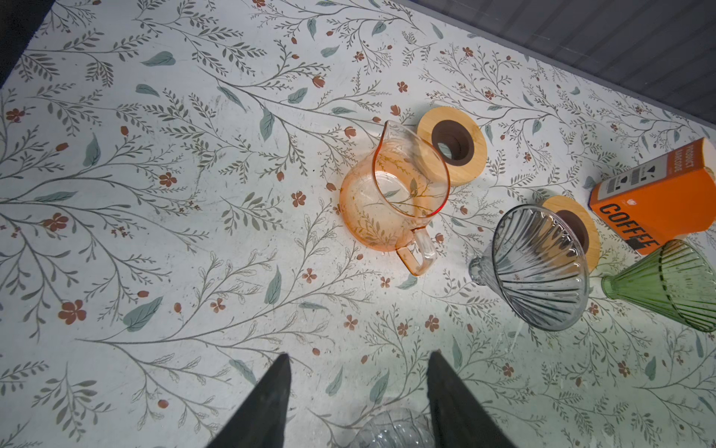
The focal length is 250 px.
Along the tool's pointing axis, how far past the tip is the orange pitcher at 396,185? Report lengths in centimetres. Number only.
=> 23.8
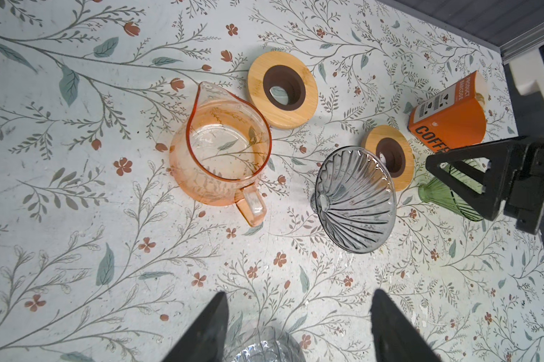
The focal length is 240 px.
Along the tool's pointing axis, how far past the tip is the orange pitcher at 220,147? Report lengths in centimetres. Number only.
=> 21.5
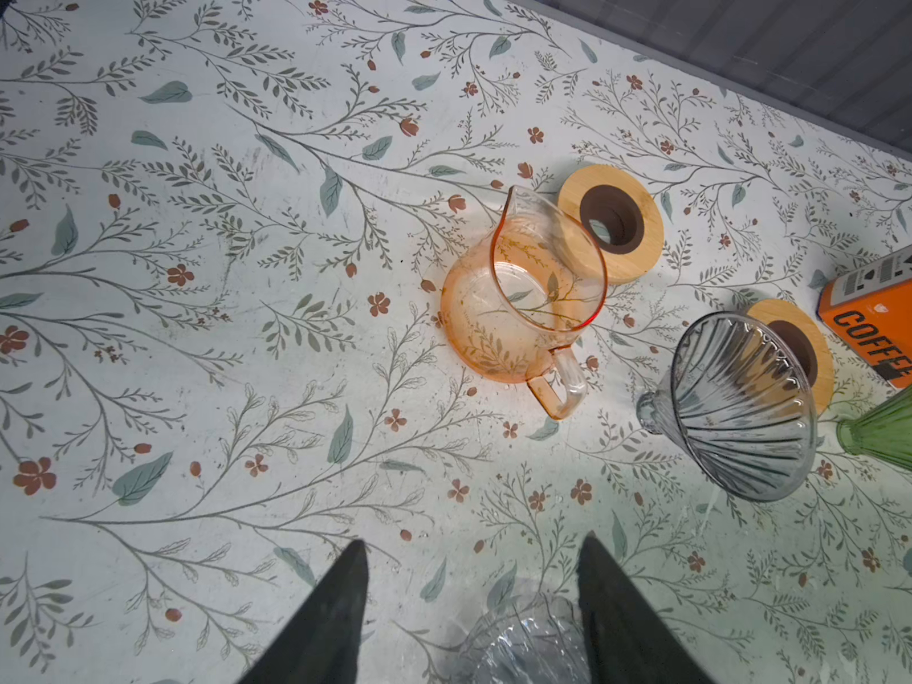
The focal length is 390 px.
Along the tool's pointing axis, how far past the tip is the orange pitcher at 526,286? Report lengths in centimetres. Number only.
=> 23.9
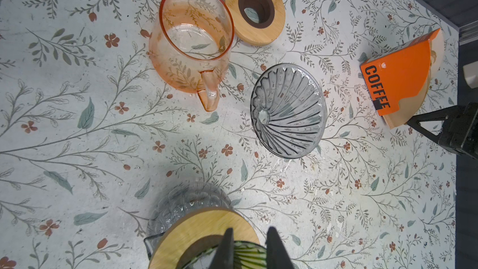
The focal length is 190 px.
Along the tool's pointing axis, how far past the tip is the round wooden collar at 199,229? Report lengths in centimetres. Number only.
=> 5.1
